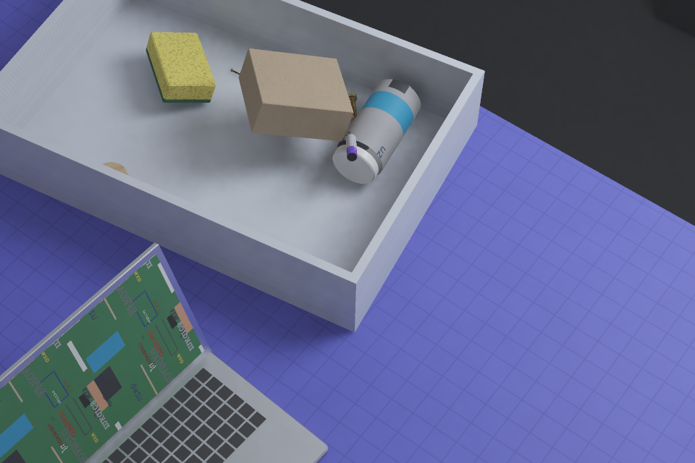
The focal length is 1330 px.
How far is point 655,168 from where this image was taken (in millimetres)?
2915

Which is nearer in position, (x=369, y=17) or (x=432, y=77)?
(x=432, y=77)

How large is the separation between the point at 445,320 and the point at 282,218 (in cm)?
27.6

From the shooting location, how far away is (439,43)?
3120mm

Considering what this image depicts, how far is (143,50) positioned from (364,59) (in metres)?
0.349

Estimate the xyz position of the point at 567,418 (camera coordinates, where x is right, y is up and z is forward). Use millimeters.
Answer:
(281, -238, 1695)

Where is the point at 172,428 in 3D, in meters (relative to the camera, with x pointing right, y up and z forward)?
(-0.219, -0.247, 1.667)

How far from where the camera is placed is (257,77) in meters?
1.821

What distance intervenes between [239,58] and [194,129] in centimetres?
15.1

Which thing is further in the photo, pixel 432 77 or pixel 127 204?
pixel 432 77

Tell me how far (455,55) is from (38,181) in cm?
145.0

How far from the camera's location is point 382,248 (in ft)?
5.651

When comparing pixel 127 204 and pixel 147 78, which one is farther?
pixel 147 78

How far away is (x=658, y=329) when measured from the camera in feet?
5.814

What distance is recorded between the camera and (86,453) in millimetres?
1629

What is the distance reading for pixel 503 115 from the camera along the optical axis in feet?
9.834

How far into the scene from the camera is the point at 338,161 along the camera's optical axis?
187.7 centimetres
